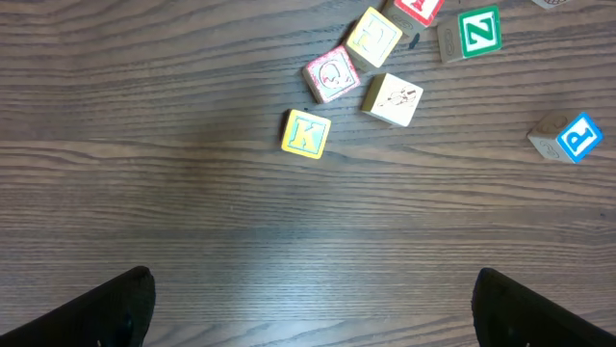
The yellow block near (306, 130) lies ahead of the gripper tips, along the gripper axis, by 14 cm.
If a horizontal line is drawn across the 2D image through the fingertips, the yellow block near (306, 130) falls above it.
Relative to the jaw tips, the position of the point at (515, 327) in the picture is lower.
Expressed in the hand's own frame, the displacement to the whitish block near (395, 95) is 6 cm to the right, 2 cm up and 15 cm forward.
